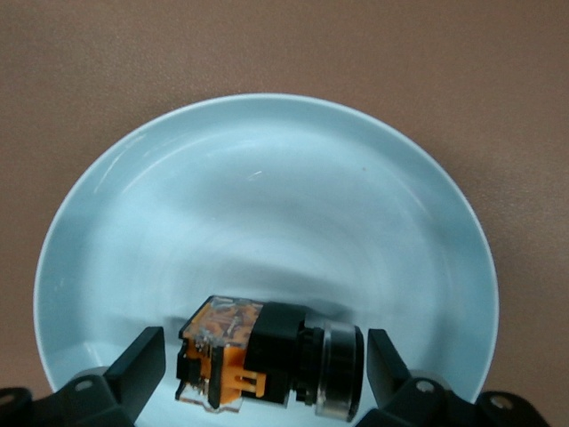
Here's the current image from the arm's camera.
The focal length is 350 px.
Measured at the fingertips, my distance to the light blue plate at (277, 197) is 74 mm.
